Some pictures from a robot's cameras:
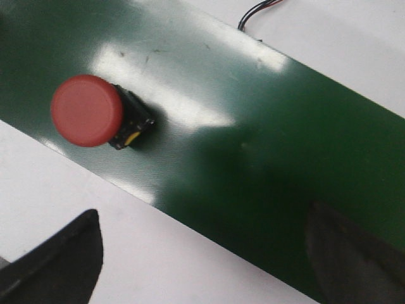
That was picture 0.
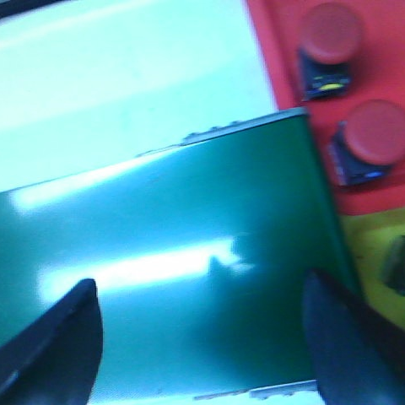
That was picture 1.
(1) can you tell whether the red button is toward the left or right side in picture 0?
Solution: Left.
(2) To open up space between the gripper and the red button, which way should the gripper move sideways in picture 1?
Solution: Left.
